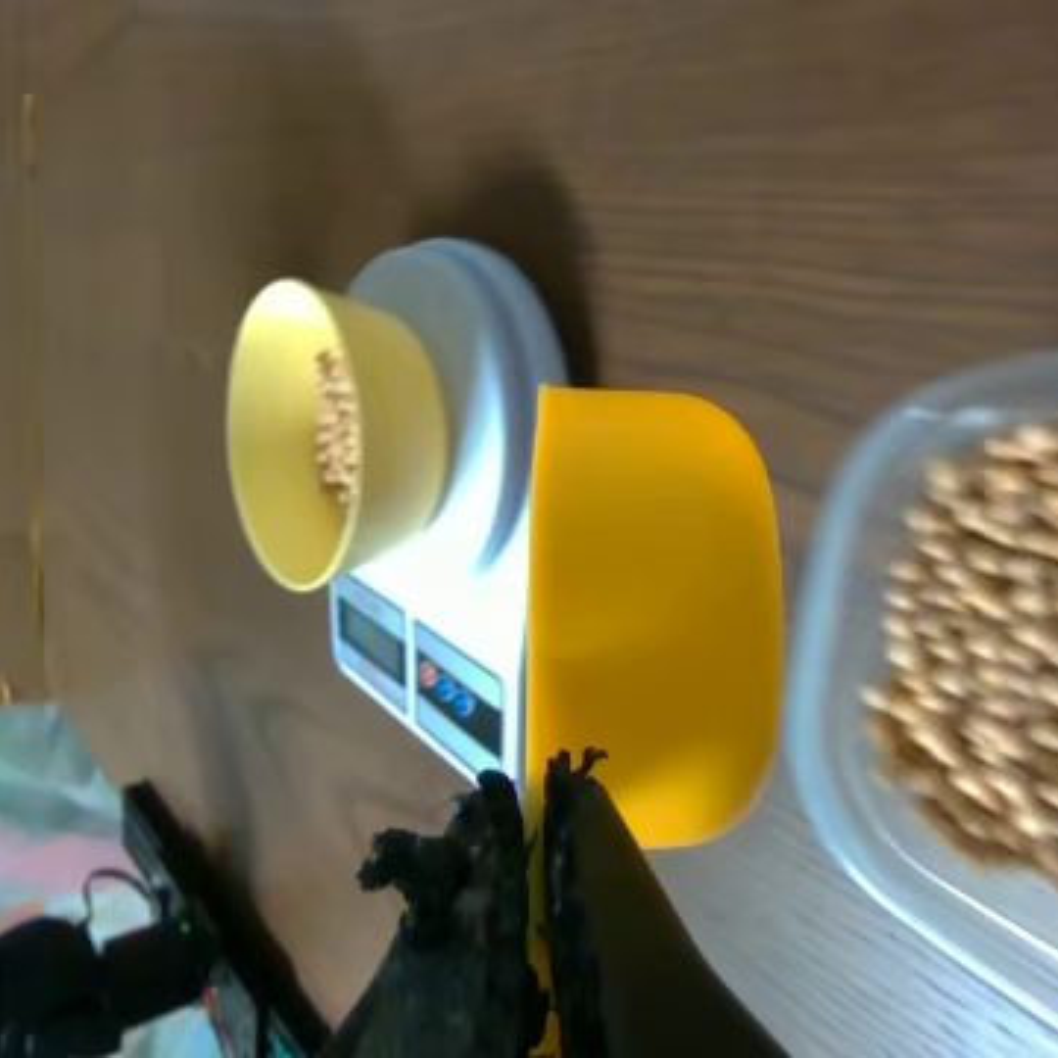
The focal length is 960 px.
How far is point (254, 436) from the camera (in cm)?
41.7
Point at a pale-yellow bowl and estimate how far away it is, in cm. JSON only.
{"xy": [274, 348], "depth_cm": 40.2}
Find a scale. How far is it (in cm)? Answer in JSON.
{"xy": [433, 601], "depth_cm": 40.9}
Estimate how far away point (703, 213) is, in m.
0.307
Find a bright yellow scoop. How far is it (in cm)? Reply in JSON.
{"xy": [653, 601], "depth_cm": 11.4}
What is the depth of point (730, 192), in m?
0.298
